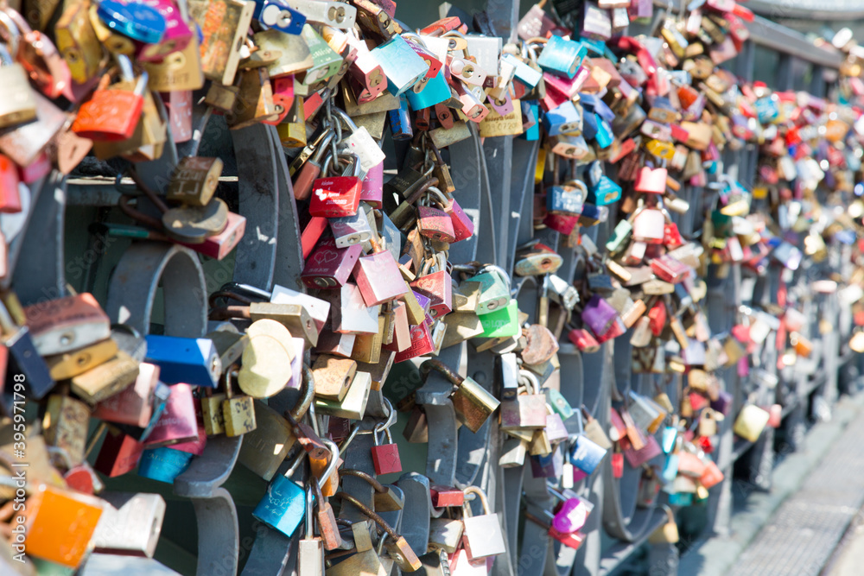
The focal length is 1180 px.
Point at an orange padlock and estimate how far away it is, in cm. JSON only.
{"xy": [60, 524], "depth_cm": 61.7}
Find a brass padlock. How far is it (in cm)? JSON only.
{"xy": [237, 409], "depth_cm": 75.7}
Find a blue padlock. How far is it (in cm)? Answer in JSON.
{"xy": [290, 497], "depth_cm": 82.6}
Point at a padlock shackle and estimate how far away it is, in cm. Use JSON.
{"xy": [369, 514], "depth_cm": 90.4}
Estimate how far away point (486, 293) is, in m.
1.01
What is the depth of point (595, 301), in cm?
128.6
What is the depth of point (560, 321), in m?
1.22
